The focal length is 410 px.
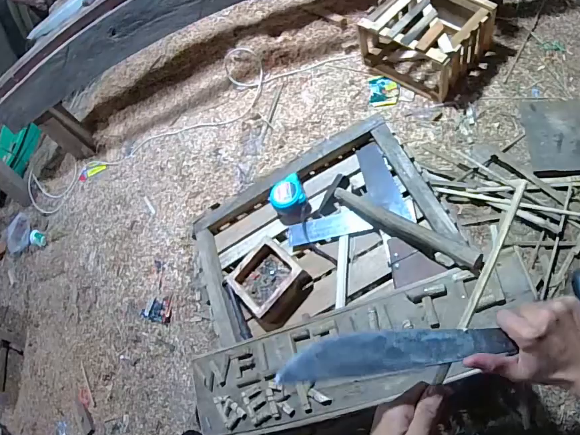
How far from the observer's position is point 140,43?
3.900 ft

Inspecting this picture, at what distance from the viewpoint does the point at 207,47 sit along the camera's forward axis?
1537mm

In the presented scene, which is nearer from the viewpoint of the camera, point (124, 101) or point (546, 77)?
point (546, 77)

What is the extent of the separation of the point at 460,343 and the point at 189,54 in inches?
60.63

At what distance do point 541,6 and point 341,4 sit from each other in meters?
0.734

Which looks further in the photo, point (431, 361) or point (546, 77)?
point (546, 77)

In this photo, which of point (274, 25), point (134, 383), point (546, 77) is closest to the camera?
point (546, 77)

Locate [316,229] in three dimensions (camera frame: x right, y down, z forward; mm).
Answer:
(41, 17, 624)

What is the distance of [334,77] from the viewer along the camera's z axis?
1288mm

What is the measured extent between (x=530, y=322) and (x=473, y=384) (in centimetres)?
51.8

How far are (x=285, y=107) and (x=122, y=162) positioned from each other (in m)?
0.782

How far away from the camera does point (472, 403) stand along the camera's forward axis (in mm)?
735

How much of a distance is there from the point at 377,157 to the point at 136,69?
145.3 cm

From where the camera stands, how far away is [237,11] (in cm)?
151.3

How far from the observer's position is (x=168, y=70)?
5.208 ft

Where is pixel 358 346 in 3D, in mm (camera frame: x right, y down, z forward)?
(56, 114, 352)

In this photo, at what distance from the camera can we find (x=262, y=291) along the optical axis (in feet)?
2.031

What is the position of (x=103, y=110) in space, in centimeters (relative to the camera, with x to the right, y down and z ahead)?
(-89.1, -45.6, 171.2)

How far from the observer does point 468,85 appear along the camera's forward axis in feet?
3.598

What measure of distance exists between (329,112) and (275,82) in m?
0.261

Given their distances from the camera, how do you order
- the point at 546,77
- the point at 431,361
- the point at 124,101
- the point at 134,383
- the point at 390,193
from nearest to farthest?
the point at 431,361, the point at 390,193, the point at 546,77, the point at 134,383, the point at 124,101

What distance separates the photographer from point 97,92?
70.21 inches
